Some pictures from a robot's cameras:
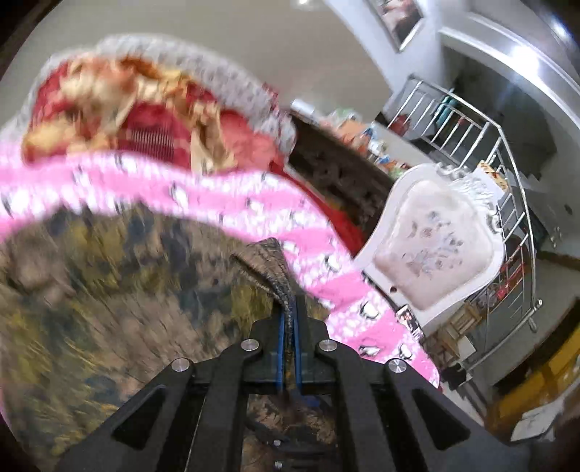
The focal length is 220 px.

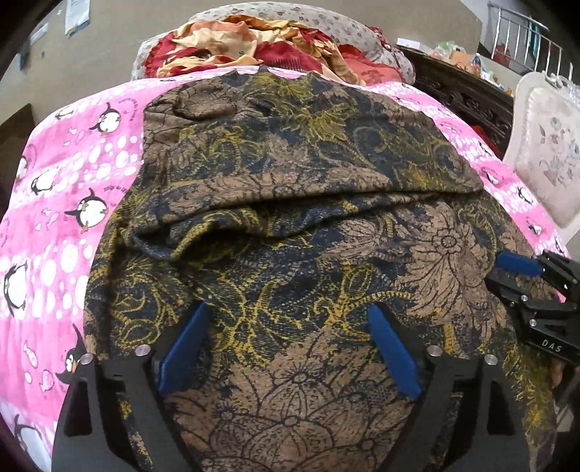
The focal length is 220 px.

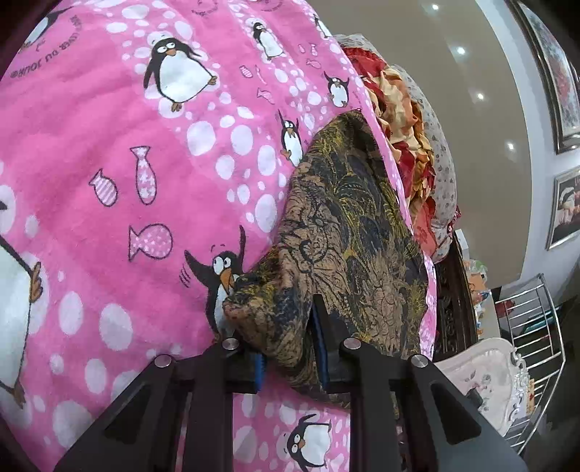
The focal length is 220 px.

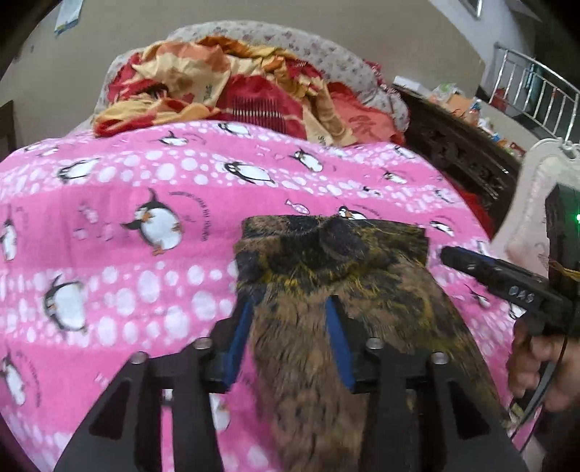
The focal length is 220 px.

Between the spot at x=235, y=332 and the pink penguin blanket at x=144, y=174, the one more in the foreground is the spot at x=235, y=332.
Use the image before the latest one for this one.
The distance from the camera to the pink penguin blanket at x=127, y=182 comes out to 64mm.
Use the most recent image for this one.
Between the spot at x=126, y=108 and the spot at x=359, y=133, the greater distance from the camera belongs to the spot at x=359, y=133.
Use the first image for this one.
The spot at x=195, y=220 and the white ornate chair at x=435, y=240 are 703mm apart.
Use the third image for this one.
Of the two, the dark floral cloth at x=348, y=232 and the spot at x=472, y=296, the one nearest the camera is the dark floral cloth at x=348, y=232.
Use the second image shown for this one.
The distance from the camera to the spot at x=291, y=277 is 116mm.
